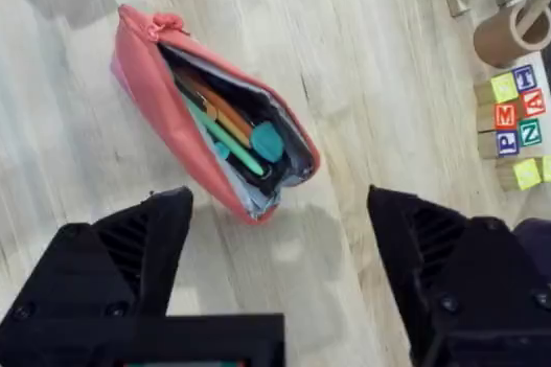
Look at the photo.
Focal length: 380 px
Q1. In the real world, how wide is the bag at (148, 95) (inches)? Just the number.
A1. 3.6

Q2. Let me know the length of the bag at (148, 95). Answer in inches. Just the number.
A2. 8.2

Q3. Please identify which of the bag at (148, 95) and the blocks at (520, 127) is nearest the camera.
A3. bag

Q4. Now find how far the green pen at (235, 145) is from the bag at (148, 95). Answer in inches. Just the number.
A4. 3.6

